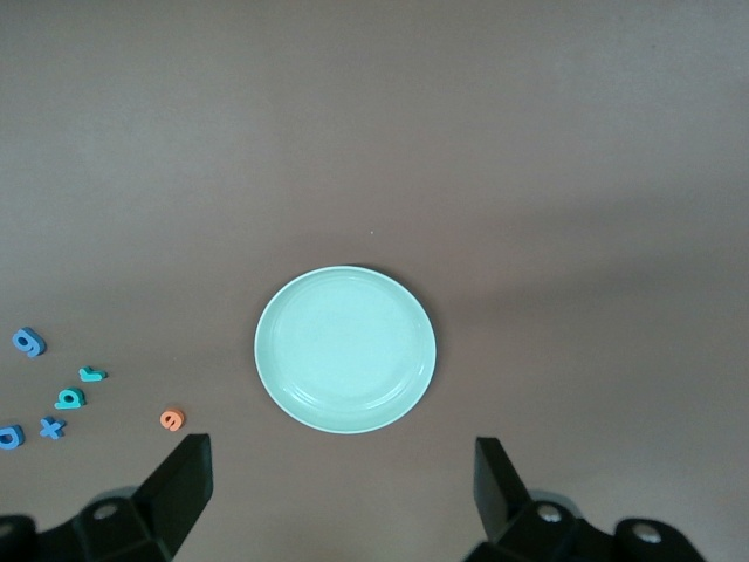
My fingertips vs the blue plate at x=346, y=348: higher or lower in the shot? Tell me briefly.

In the shot, the fingertips appear lower than the blue plate at x=346, y=348.

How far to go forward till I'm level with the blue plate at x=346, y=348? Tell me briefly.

Looks like 13.8 inches.

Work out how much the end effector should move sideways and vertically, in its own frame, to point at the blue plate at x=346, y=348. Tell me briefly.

It's 0.8 inches to the left and 2.2 inches down.

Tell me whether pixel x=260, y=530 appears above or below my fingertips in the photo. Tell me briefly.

Pixel x=260, y=530 appears below the fingertips in the photo.

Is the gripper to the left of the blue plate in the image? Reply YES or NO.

NO

